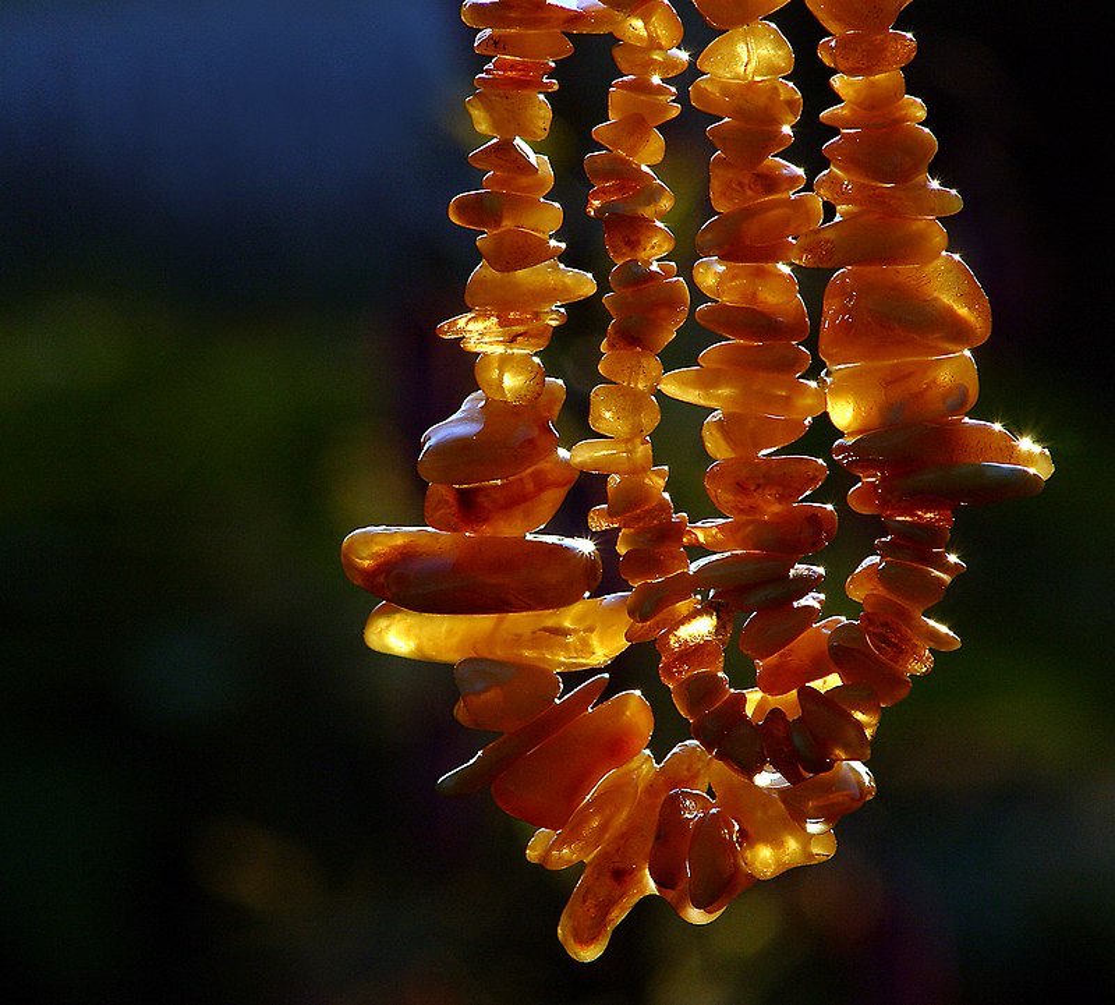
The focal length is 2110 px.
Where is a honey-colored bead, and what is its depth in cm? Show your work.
Location: (506, 633)
Opposite edges: (364, 636), (626, 630)
Span in pixels = √((626 − 364)² + (636 − 630)²) = 262 px
Physical span ≈ 2.5 cm
Depth = focal length × physical span ÷ span in pixels = 2110 × 2.5 ÷ 262 = 20.1 cm
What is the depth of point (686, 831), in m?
0.198
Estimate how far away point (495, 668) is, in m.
0.199
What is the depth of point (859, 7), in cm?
18.9
